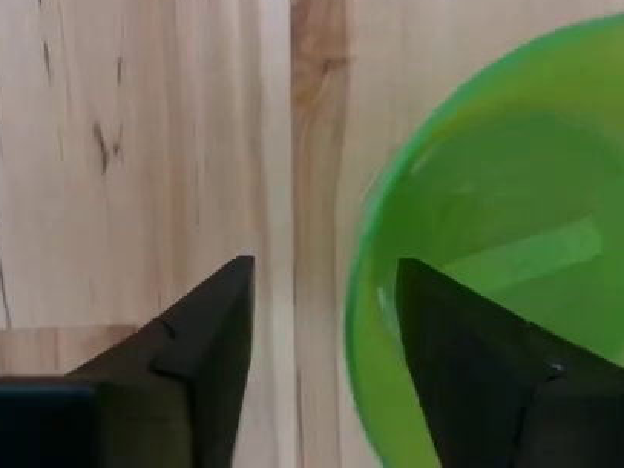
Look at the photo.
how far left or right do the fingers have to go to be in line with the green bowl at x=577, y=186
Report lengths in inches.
3.1 in right
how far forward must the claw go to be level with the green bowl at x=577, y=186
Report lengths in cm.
4.8 cm
